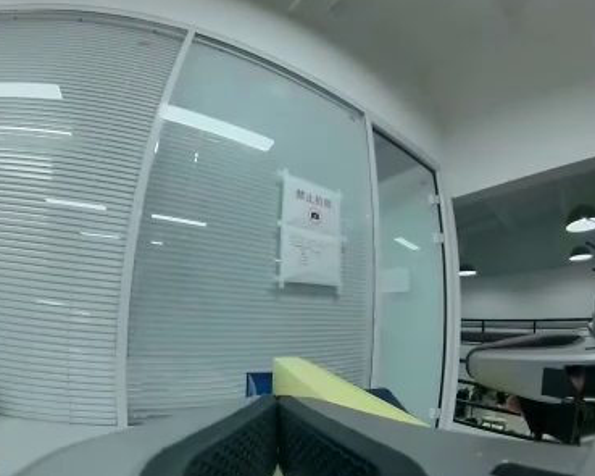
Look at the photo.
Could you work out the distance between the surface at (378,84) and the surface at (292,70) (m)?
Answer: 0.86
Given the surface at (453,333) and the surface at (247,439), return the one closer to the camera.
Answer: surface at (247,439)
Give me the range from the camera to the surface at (378,84). [m]
Answer: 1.74
I need the actual distance from the surface at (453,333) to the surface at (253,234), not the on-screen one. [m]
Answer: 1.74
Measure the surface at (247,439) to the surface at (199,81), straight line. [m]
Answer: 1.21
Guess how far the surface at (253,234) is from the lens. [m]
Answer: 0.91
The surface at (292,70) — depth (m)?
Answer: 1.23
At what distance from the camera does the surface at (405,116) appear (m)?
Answer: 1.85
